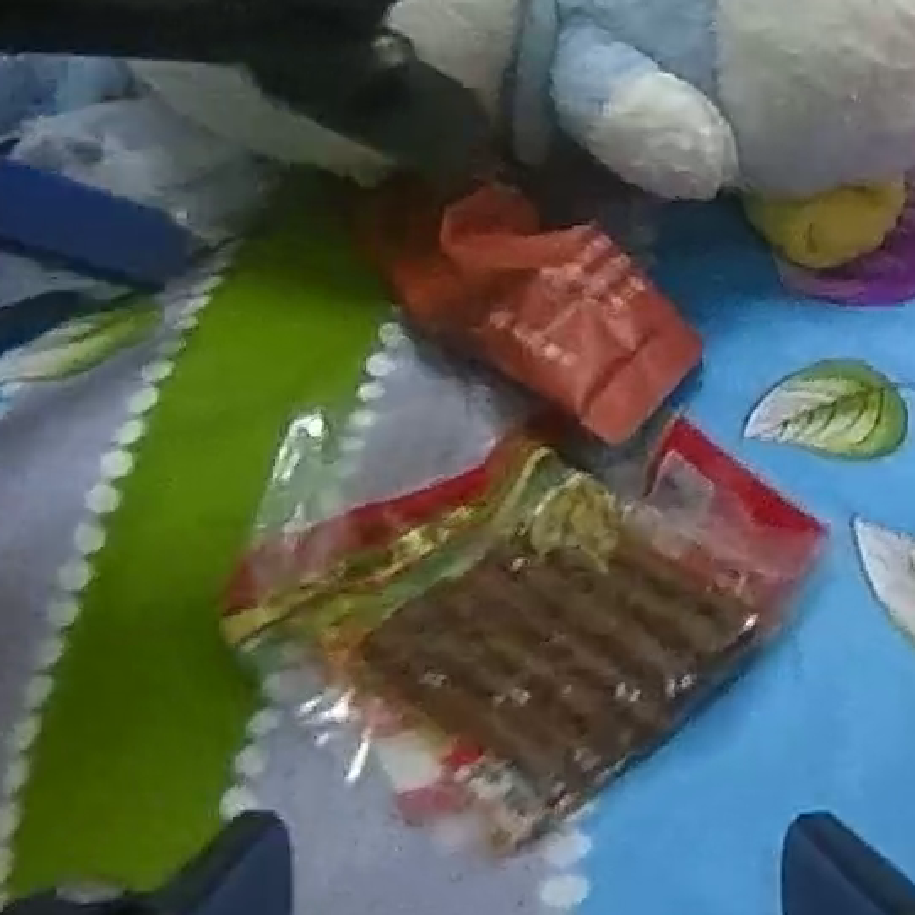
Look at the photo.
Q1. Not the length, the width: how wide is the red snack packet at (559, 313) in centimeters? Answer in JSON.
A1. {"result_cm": 3.5}

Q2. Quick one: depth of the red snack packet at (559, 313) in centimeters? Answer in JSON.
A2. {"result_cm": 25.8}

